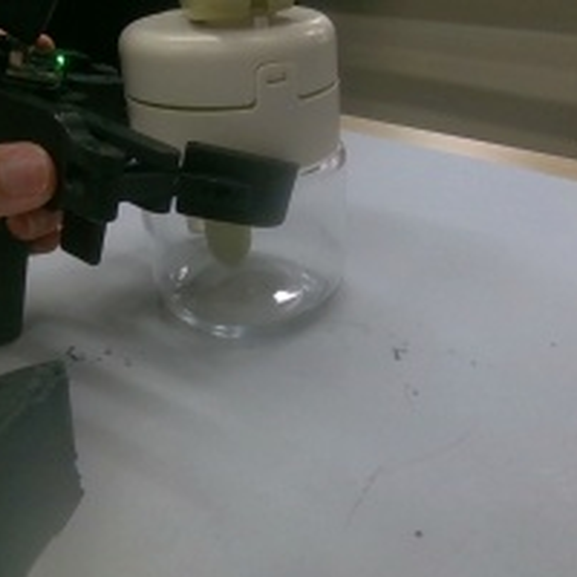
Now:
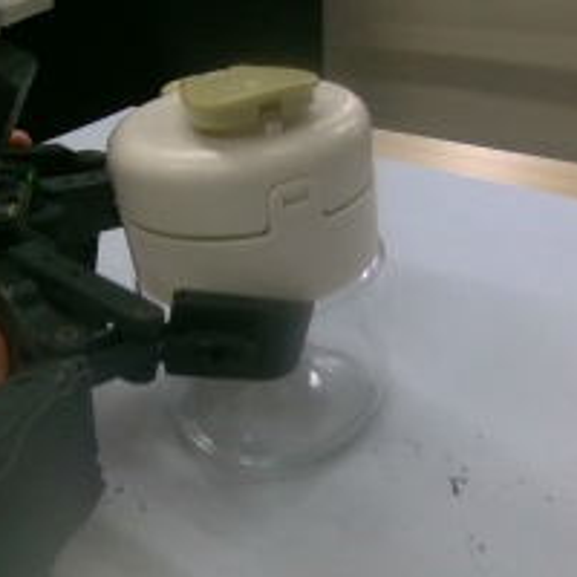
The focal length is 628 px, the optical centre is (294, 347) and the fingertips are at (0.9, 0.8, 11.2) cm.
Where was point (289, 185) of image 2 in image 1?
[272, 65]
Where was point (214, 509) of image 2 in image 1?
[192, 364]
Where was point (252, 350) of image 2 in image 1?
[249, 192]
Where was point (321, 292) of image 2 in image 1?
[300, 161]
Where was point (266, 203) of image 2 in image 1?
[254, 79]
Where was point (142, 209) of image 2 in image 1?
[149, 84]
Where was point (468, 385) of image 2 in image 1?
[413, 289]
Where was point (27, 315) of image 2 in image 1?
[77, 135]
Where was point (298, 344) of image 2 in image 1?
[285, 198]
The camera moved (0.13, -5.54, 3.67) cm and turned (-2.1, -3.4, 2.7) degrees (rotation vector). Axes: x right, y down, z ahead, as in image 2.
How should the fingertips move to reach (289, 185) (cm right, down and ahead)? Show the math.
Match in image 1: (272, 65)
Lens distortion: small
Corrected for the turn = (272, 65) rotated by (2.1, 3.4, -2.7) degrees = (295, 38)
Parallax in y = 38 - 185 = -147 px
Pixels from centre = 38 - 347 = -309 px
Depth = (focal length * move down - pixels from centre * move ahead) / parallax = (628 * (-5.54) - (-309) * 3.67) / (-147) = (-3479.12 - (-1134.03)) / (-147) = -2345.09 / (-147) = 16.0 cm
Right of the camera = (x - centre x) * depth / focal length = (289 - 294) * 16.0 / 628 = -0.1 cm
Down from the camera = (y - centre y) * depth / focal length = (185 - 347) * 16.0 / 628 = -4.1 cm
From the fingertips = (right, down, depth) - fingertips = (-0.1, -4.1, 16.0) - (0.9, 0.8, 11.2) = (-1.0, -4.9, 4.8) cm
Is that point where the fingertips would close? no
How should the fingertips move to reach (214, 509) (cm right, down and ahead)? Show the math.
Match in image 1: (192, 364)
Lens distortion: small
Corrected for the turn = (192, 364) rotated by (2.1, 3.4, -2.7) degrees = (230, 345)
Parallax in y = 345 - 509 = -164 px
Pixels from centre = 345 - 347 = -2 px
Depth = (focal length * move down - pixels from centre * move ahead) / parallax = (628 * (-5.54) - (-2) * 3.67) / (-164) = (-3479.12 - (-7.34)) / (-164) = -3471.78 / (-164) = 21.2 cm
Right of the camera = (x - centre x) * depth / focal length = (214 - 294) * 21.2 / 628 = -2.7 cm
Down from the camera = (y - centre y) * depth / focal length = (509 - 347) * 21.2 / 628 = 5.5 cm
From the fingertips = (right, down, depth) - fingertips = (-2.7, 5.5, 21.2) - (0.9, 0.8, 11.2) = (-3.6, 4.7, 10.0) cm
Is that point where the fingertips would close? no
